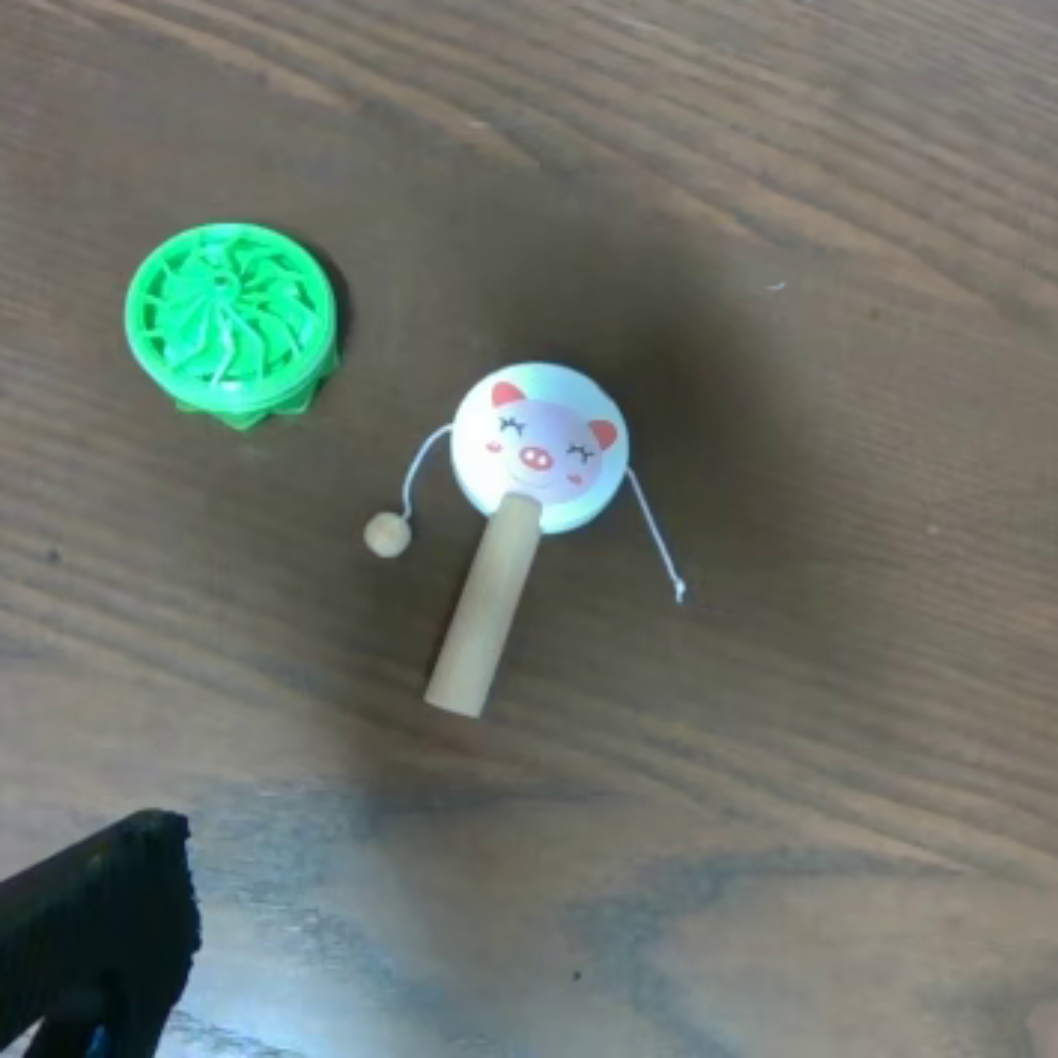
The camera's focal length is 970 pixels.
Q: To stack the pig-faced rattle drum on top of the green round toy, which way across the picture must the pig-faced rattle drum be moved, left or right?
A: left
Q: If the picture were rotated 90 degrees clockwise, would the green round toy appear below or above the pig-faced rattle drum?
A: above
